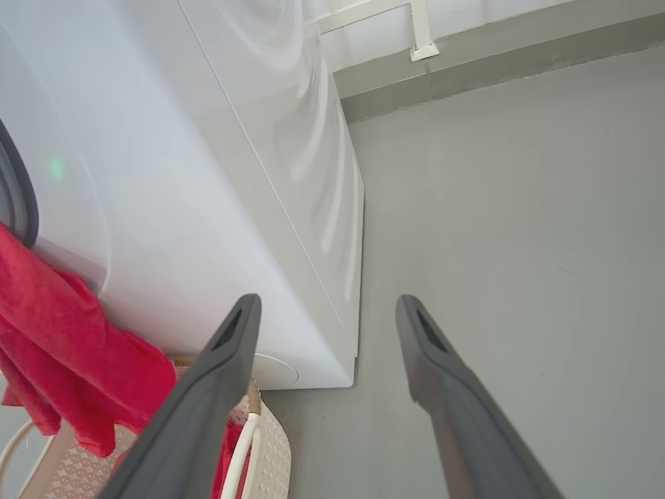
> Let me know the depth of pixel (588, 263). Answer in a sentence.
The distance from the camera to pixel (588, 263) is 46.6 cm.
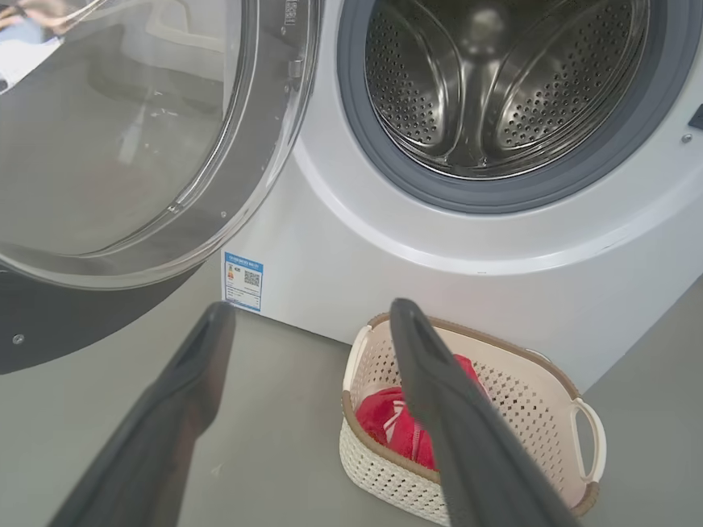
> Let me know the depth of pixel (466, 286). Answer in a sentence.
The distance from the camera to pixel (466, 286) is 55.0 cm.
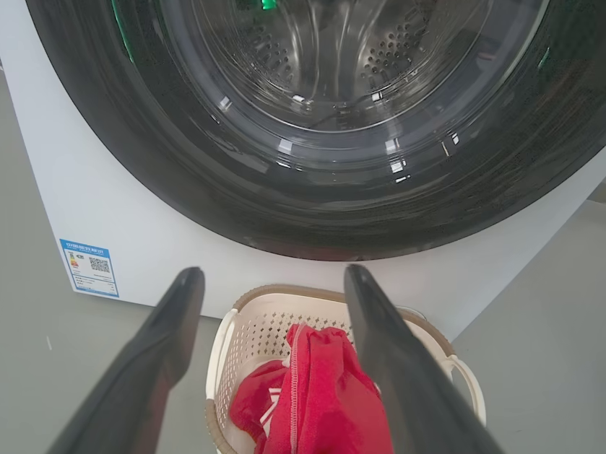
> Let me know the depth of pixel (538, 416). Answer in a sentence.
The distance from the camera to pixel (538, 416) is 61.6 cm.
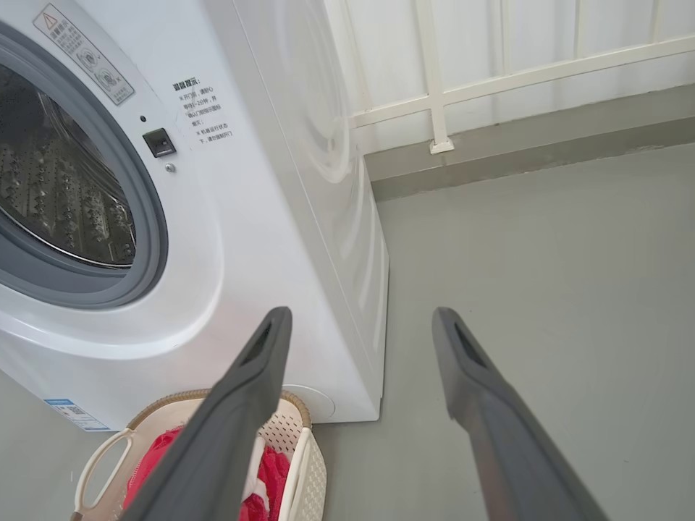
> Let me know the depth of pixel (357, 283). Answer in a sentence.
The distance from the camera to pixel (357, 283) is 53.1 cm.
